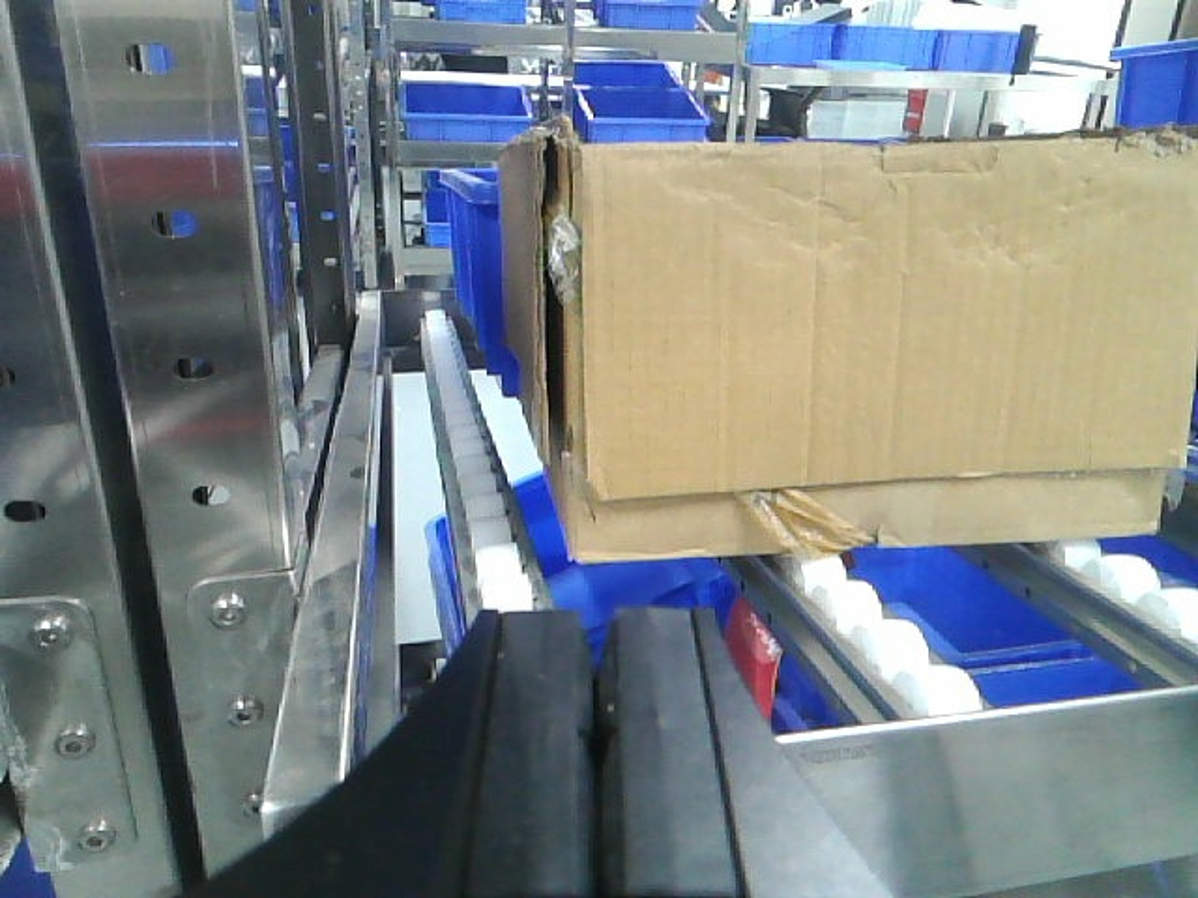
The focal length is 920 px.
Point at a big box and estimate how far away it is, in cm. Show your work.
Pixel: (861, 309)
Edge pixels: (848, 146), (848, 543)
Apparent span = 543 − 146 = 397 px
Actual span ≈ 18.2 cm
Distance = focal length × actual span ÷ apparent span = 920 × 18.2 ÷ 397 = 42.2 cm
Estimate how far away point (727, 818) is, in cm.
7.4
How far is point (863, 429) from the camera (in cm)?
42.2
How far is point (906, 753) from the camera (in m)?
0.287
